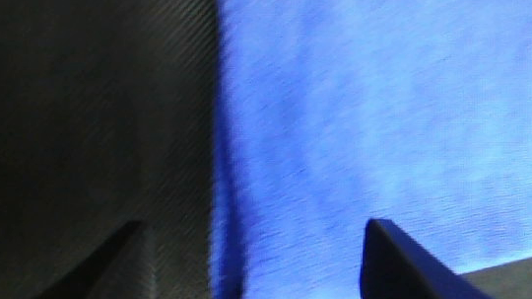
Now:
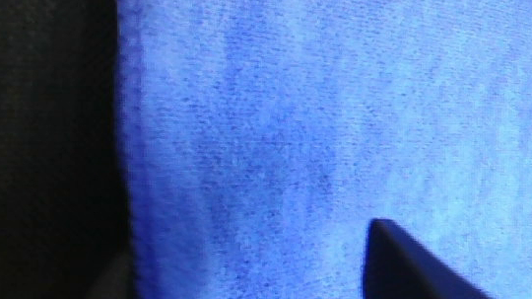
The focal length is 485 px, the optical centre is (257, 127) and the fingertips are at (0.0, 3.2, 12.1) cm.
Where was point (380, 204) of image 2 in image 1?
[428, 151]
